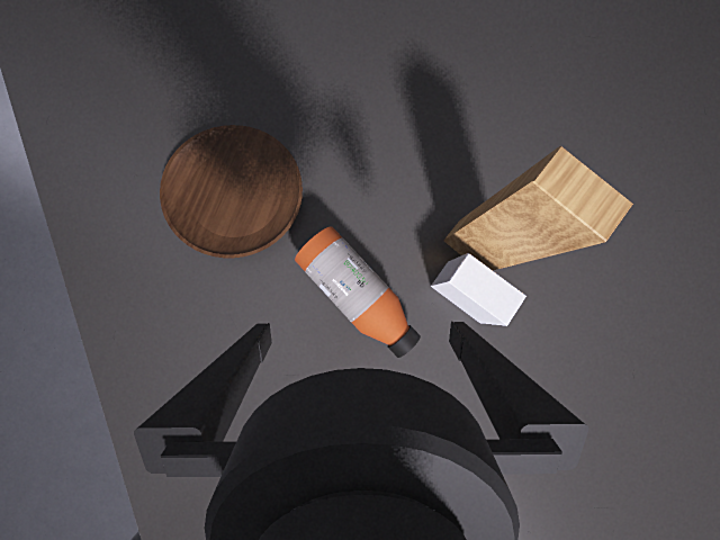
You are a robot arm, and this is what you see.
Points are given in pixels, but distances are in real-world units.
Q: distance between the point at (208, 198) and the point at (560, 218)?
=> Approx. 0.310 meters.
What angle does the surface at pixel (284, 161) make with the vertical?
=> Approx. 65°.
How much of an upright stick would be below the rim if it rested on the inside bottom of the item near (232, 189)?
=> Approx. 0.009 meters.
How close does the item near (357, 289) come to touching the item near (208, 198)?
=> Approx. 0.030 meters.
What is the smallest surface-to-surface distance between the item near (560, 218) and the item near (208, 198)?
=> Approx. 0.155 meters.
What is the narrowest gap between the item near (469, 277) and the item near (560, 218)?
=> Approx. 0.013 meters.
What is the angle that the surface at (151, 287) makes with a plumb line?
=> Approx. 90°.
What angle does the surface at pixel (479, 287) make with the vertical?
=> Approx. 90°.
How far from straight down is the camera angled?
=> Approx. 8°.
